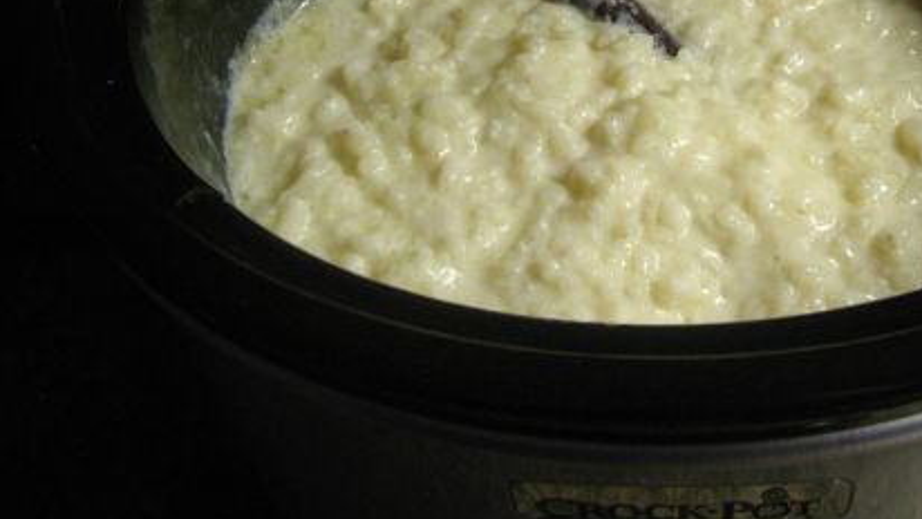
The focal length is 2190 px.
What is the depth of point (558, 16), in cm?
72.0
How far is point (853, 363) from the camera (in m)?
0.47
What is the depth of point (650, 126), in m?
0.66
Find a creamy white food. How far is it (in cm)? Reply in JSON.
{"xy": [650, 139], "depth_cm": 65.6}
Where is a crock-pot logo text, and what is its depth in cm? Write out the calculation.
Position in the image: (683, 502)
Edges: (513, 502), (849, 502)
Apparent size = 849 - 513 = 336 px
Real size ~ 7.7 cm
Distance = focal length * real size / apparent size = 2190 * 7.7 / 336 = 50.2 cm
